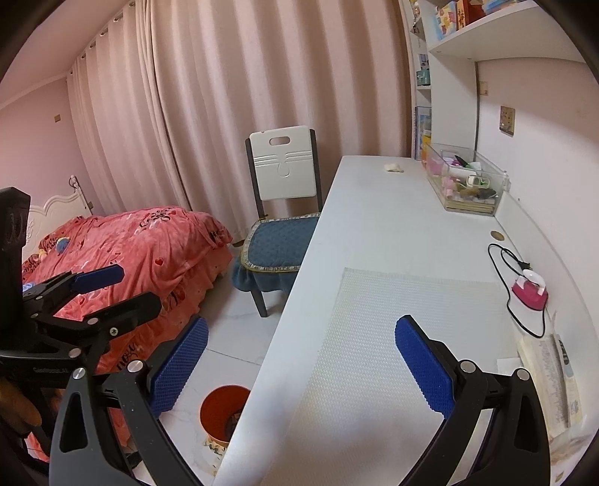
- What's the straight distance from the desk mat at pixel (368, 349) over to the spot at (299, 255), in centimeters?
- They're about 70.2 cm apart.
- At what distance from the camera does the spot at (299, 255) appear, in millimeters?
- Roughly 996 mm.
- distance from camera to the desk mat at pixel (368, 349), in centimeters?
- 31.4 cm.
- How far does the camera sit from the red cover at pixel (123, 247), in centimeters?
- About 102.0 cm from the camera.
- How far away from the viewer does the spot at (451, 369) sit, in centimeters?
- Its depth is about 6.4 cm.
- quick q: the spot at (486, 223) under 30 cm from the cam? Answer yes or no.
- No.
